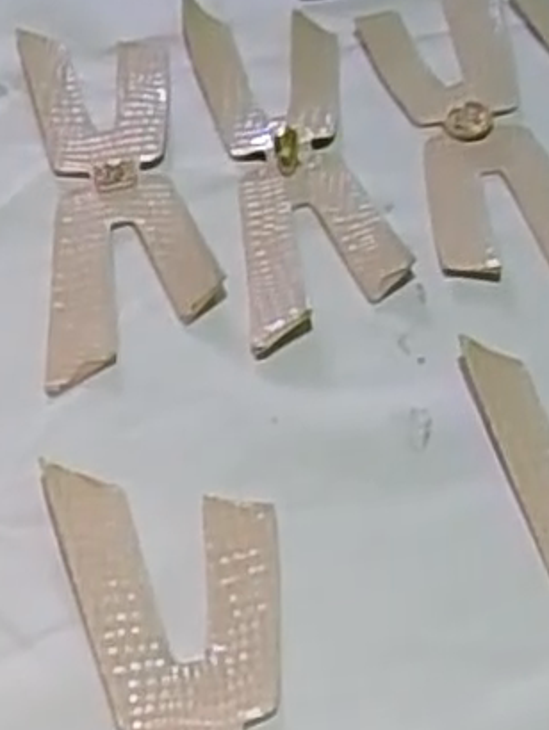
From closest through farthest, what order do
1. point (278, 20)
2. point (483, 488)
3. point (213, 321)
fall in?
point (483, 488) → point (213, 321) → point (278, 20)

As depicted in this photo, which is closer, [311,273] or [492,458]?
[492,458]

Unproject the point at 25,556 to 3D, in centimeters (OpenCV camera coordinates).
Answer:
(-9.4, 7.3, 48.2)

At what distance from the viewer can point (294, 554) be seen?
0.476 meters

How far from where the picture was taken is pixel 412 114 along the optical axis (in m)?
0.616

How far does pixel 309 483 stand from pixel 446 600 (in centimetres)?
7.3

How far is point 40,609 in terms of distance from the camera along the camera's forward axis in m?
0.468

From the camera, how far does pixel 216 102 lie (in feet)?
2.080

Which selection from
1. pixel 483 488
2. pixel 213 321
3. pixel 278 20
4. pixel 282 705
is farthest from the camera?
pixel 278 20

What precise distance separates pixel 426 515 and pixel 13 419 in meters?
0.176

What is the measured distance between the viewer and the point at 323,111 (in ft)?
2.002

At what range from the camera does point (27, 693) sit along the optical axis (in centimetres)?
44.8

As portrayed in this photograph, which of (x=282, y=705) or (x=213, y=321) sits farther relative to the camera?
(x=213, y=321)

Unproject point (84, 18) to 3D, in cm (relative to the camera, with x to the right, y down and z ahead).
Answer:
(-10.4, -19.0, 68.6)

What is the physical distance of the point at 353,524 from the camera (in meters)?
0.479

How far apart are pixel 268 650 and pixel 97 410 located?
0.131m

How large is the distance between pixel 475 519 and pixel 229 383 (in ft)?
0.400

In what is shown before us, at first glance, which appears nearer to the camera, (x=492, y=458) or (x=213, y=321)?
(x=492, y=458)

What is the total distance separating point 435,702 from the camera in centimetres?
43.2

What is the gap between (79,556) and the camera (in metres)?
0.478

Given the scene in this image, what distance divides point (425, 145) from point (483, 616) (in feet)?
0.830

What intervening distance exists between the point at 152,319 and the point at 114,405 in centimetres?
4.8

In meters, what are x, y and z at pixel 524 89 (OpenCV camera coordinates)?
(0.124, -0.136, 0.607)
